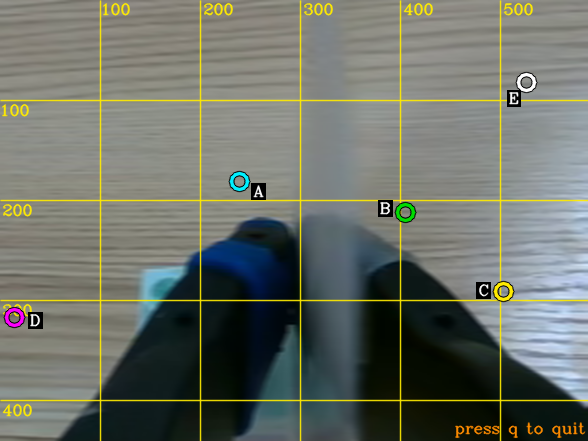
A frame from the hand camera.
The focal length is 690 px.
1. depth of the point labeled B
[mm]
195 millimetres.
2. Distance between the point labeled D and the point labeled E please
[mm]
167 millimetres.
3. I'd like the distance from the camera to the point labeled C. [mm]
181 millimetres.
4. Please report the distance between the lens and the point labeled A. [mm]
204 millimetres.
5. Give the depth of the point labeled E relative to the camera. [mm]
212 millimetres.
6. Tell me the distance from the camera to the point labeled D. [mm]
189 millimetres.
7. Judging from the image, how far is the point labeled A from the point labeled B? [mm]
49 millimetres.
